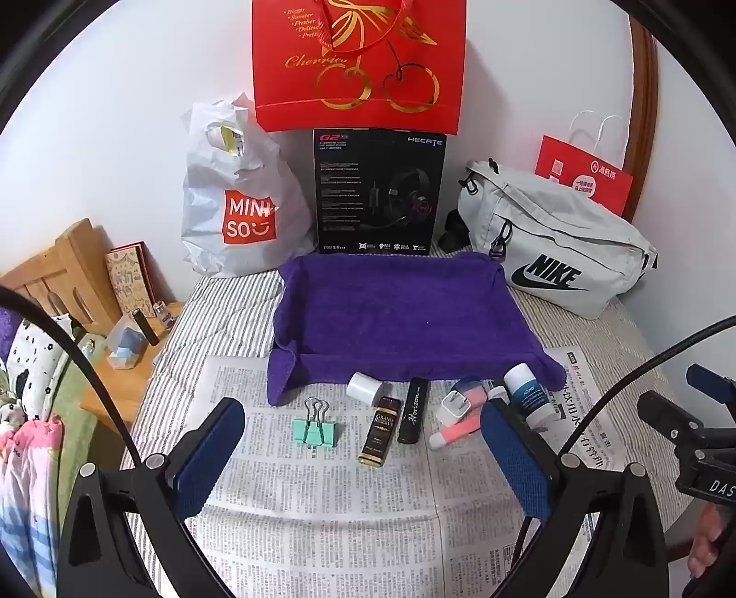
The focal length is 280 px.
Input: Say which is nearer to the lens: point <296, 539> or point <433, 295>.
[A] point <433, 295>
[B] point <296, 539>
Output: [B] point <296, 539>
Input: What depth would a depth sensor at the camera report for point <289, 491>?
[A] 0.488 m
[B] 0.228 m
[C] 0.715 m
[D] 0.334 m
Output: [B] 0.228 m
Input: In this image, is point <531, 234> over 0.2 m away from the camera?
[A] No
[B] Yes
Output: [B] Yes
Input: Which of point <434, 125> and point <124, 362> is the camera farther from?
[A] point <434, 125>
[B] point <124, 362>
Output: [B] point <124, 362>
